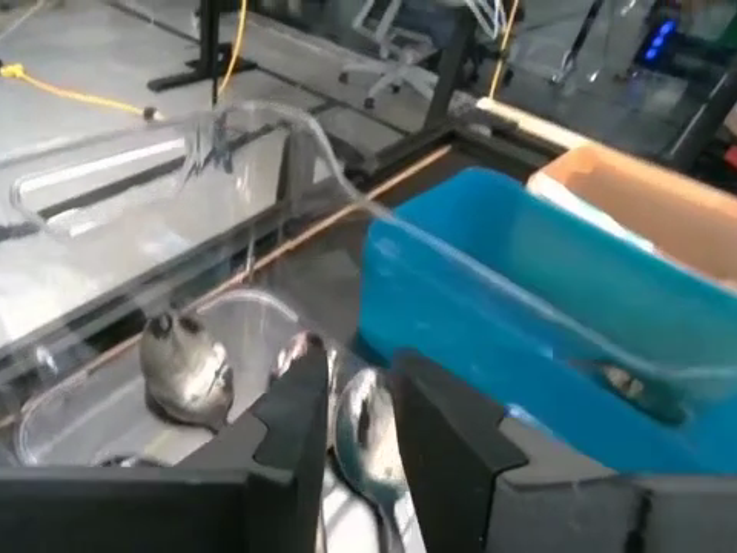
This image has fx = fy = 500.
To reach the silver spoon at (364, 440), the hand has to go right.
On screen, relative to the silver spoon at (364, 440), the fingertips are higher.
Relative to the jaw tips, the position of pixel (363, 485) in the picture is lower.
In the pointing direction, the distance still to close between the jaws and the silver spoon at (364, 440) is 0.07 m.
